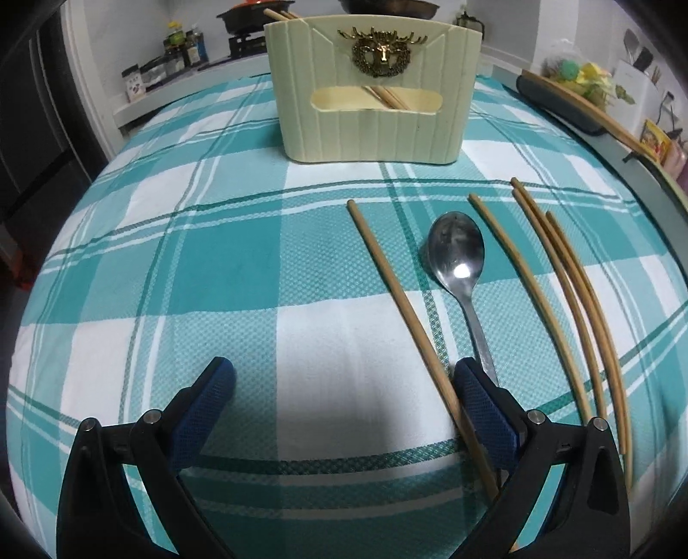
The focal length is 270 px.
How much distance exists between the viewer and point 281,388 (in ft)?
0.36

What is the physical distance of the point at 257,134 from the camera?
24.8cm

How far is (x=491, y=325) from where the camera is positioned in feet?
0.39

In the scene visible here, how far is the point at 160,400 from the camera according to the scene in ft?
0.34

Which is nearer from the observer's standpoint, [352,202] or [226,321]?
[226,321]

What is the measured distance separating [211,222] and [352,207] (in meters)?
0.10

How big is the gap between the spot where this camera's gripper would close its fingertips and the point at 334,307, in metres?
0.02

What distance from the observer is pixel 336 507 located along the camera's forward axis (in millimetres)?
79

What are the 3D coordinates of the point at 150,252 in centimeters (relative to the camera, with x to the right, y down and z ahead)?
(-14.2, -2.4, 15.9)

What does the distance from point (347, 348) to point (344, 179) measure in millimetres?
128

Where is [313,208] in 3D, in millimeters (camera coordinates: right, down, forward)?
(-19, -51, 171)

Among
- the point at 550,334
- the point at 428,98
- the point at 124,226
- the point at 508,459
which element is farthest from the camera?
the point at 124,226

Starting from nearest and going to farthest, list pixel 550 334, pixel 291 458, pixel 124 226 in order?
pixel 291 458
pixel 550 334
pixel 124 226

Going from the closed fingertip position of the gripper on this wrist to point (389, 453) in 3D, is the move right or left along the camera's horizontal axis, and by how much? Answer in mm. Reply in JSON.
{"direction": "right", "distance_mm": 19}

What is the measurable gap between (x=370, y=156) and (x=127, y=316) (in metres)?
0.21

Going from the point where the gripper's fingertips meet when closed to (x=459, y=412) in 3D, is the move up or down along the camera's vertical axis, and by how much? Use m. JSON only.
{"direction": "down", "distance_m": 0.019}

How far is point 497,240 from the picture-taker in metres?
0.15

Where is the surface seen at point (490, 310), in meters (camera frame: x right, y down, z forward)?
(0.079, 0.014, 0.124)

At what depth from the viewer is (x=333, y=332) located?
0.12 meters

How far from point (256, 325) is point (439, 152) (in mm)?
189

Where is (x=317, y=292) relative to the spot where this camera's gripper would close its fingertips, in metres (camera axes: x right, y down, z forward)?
(-0.012, -0.031, 0.004)

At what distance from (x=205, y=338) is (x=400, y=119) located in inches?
7.67

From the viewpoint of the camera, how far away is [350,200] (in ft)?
0.56

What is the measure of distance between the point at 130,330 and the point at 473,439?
193mm

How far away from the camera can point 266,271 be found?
144mm

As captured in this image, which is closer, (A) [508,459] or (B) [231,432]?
(A) [508,459]

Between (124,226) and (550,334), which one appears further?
(124,226)
